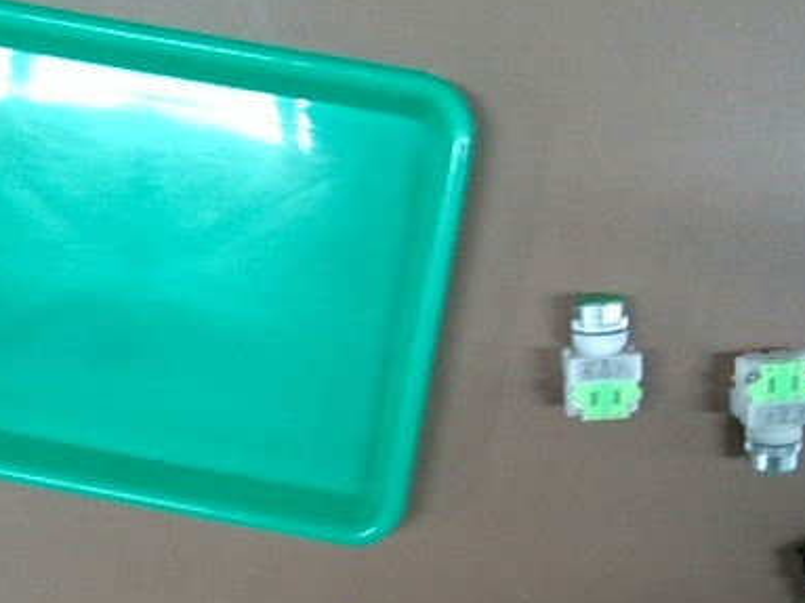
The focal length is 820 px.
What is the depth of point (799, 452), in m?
0.456
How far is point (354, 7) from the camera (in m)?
0.401
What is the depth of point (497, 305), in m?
0.441
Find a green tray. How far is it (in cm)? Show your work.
Location: (131, 261)
Endpoints: (62, 488), (145, 27)
Size in pixels = sqrt((145 - 62)**2 + (488 - 27)**2) = 468 px
Actual size ~ 25.1 cm
Distance from the camera = focal length * actual size / size in pixels = 820 * 25.1 / 468 = 44.0 cm
